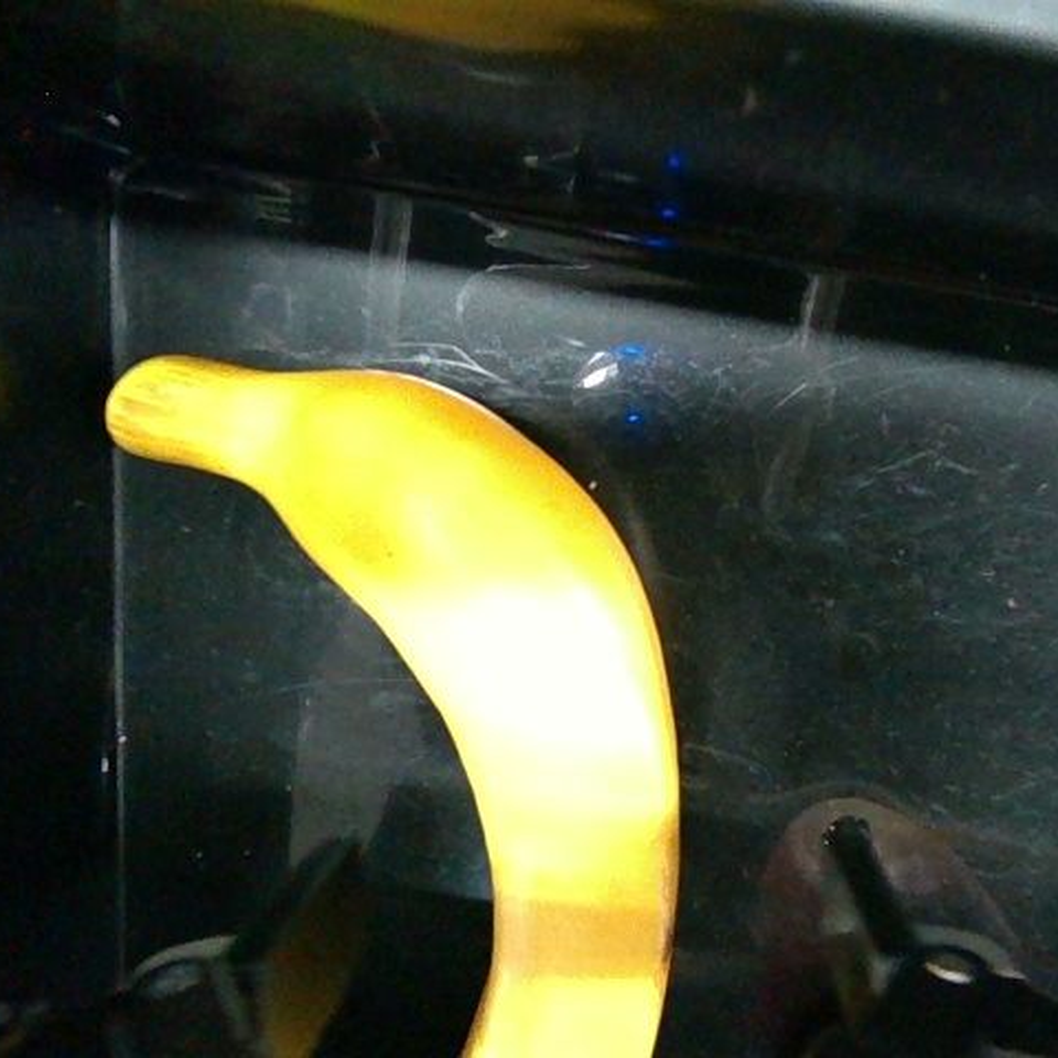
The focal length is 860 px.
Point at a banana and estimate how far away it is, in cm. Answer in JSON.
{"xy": [536, 682], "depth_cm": 12.6}
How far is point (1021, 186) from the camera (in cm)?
8.6
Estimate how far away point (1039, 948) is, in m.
0.184
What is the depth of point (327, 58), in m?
0.083
